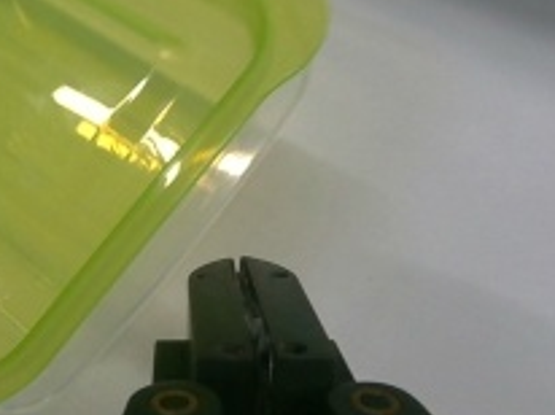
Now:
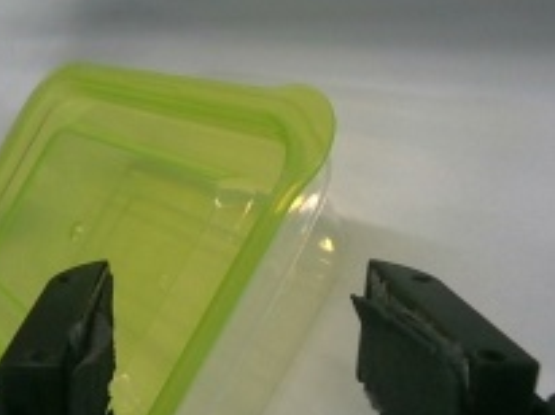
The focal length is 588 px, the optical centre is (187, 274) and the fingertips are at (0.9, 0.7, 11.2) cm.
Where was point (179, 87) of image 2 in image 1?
out of view
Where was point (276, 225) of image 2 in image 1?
[231, 133]
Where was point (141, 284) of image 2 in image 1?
out of view
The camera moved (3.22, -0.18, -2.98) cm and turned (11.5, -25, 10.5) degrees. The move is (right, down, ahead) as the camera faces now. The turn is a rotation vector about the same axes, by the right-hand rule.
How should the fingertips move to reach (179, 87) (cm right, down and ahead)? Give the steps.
Match in image 1: out of view, so can't triangulate
Depth ≈ 17.7 cm
Right of the camera = (x − centre x) × depth / focal length = (179 − 187) × 17.7 / 588 = -0.2 cm
Down from the camera = (y − centre y) × depth / focal length = (87 − 274) × 17.7 / 588 = -5.6 cm
From the fingertips = (right, down, depth) − fingertips = (-0.2, -5.6, 17.7) − (0.9, 0.7, 11.2) = (-1.1, -6.3, 6.5) cm
Would the fingertips close on that exact spot? no
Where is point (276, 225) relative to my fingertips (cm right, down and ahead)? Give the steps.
Match in image 1: (231, 133)
Lens distortion: small
Without the rotation = (231, 133) rotated by (-11.5, 25, -10.5) degrees = (490, 213)
Parallax in x = 490 − 276 = 214 px
Pixels from centre = 490 − 187 = 303 px
Depth = (focal length × move right − pixels from centre × move ahead) / parallax = (588 × 3.22 − 303 × (-2.98)) / 214 = (1893.36 − (-902.94)) / 214 = 2796.3 / 214 = 13.1 cm
Right of the camera = (x − centre x) × depth / focal length = (276 − 187) × 13.1 / 588 = 2.0 cm
Down from the camera = (y − centre y) × depth / focal length = (225 − 274) × 13.1 / 588 = -1.1 cm
From the fingertips = (right, down, depth) − fingertips = (2.0, -1.1, 13.1) − (0.9, 0.7, 11.2) = (1.1, -1.8, 1.9) cm
Would the fingertips close on that exact spot? no
